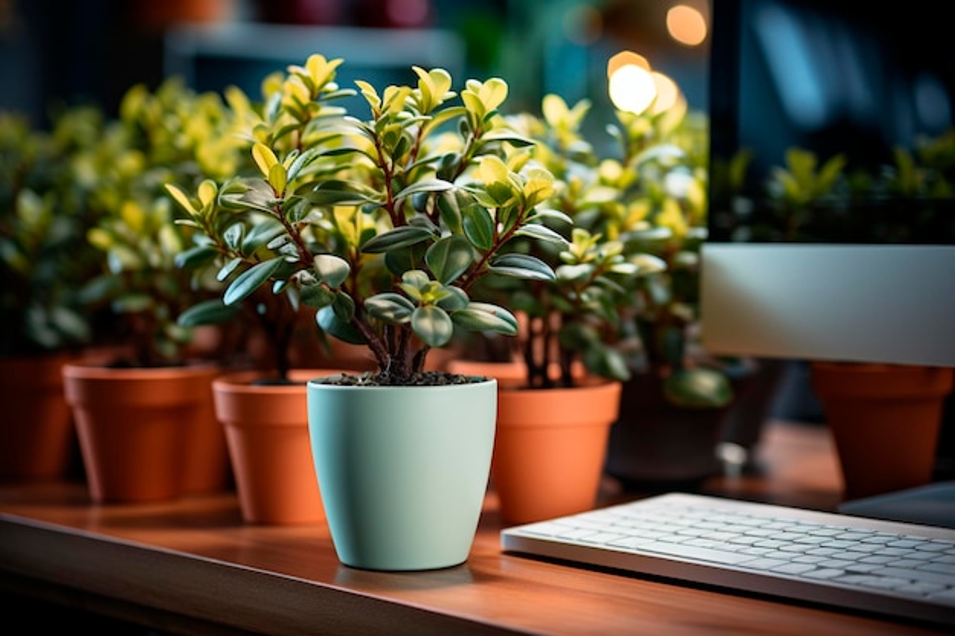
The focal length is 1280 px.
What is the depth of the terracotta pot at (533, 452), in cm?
104.7
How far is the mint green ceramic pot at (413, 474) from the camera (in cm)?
86.1
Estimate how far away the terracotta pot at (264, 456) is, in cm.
105.8
